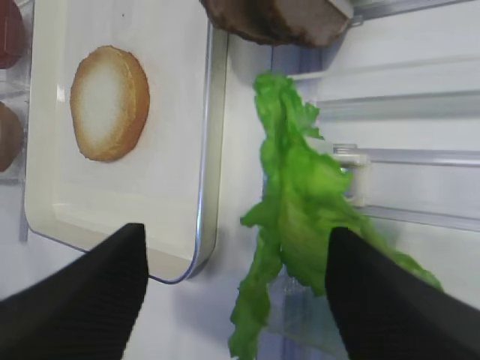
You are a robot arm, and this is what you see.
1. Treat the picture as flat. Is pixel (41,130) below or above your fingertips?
Pixel (41,130) appears above the fingertips in the picture.
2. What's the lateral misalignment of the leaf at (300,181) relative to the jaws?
Just about 1.9 cm to the right.
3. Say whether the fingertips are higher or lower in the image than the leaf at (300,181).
In the image, the fingertips appear lower than the leaf at (300,181).
